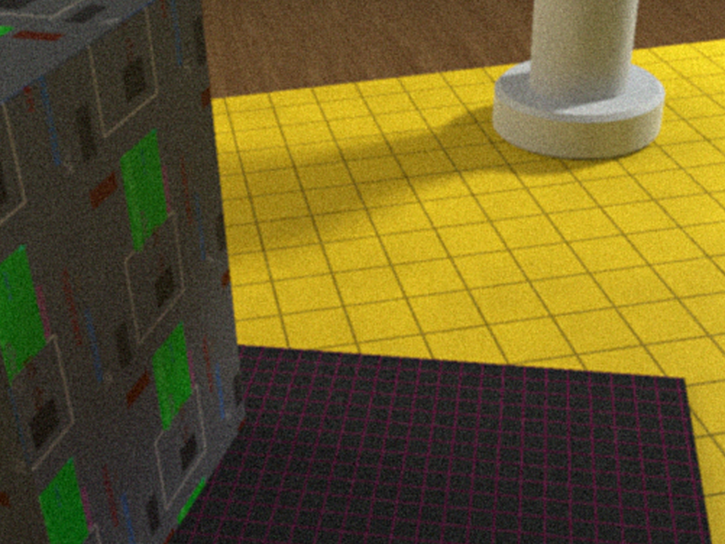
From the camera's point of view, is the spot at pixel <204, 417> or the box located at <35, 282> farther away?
The spot at pixel <204, 417> sits farther back.

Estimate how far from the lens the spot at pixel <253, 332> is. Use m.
That's 0.600 m.

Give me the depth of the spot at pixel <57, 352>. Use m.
Maybe 0.351 m.

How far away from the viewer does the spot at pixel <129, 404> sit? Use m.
0.407 m from the camera.

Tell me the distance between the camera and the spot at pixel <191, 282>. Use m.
Approximately 0.445 m.

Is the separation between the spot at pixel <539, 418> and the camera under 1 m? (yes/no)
Yes

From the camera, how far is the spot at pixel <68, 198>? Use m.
The spot at pixel <68, 198> sits about 0.344 m away.

